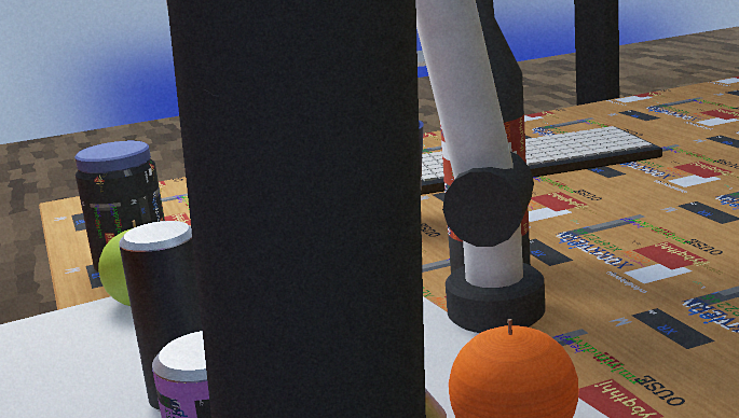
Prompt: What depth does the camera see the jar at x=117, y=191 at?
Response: 94.7 centimeters

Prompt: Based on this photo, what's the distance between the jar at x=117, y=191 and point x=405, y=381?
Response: 73.8 centimeters

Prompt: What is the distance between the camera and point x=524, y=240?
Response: 87.7 centimeters

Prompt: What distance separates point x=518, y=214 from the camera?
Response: 73.8 centimeters

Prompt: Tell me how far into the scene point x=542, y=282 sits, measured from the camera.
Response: 78.4 centimeters

